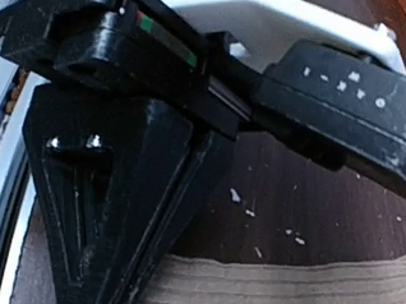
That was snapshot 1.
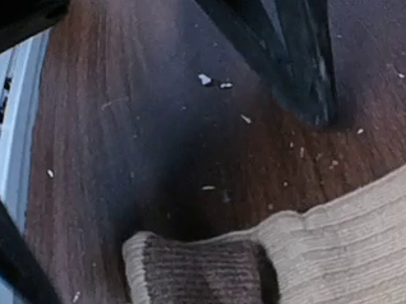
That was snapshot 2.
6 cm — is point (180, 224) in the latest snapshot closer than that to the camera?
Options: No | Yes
No
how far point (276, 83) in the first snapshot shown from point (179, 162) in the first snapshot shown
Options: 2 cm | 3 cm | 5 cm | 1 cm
5 cm
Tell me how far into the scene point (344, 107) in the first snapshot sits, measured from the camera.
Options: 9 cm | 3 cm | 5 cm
9 cm
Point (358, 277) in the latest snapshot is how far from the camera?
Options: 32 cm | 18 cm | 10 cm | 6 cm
10 cm
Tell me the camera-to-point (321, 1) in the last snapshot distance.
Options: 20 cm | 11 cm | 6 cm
11 cm
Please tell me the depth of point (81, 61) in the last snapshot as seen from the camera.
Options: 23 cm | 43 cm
23 cm
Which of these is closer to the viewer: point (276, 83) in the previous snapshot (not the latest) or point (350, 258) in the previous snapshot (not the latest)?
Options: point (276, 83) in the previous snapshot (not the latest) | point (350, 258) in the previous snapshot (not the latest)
point (276, 83) in the previous snapshot (not the latest)
